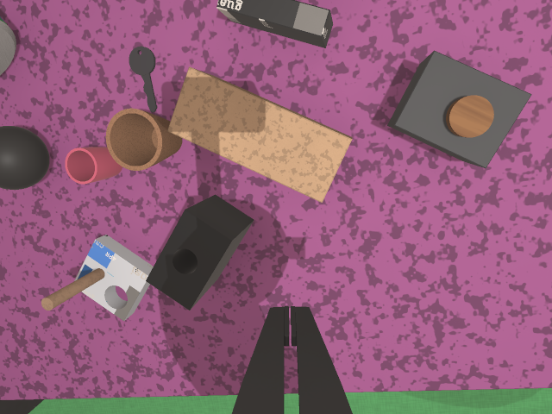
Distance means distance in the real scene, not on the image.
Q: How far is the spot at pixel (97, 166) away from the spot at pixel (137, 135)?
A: 1.6in
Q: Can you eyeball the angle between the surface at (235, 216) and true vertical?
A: 0°
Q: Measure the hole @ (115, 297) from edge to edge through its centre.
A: 0.9in
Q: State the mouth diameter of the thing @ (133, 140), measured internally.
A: 1.6in
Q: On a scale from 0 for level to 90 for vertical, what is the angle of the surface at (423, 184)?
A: 0°
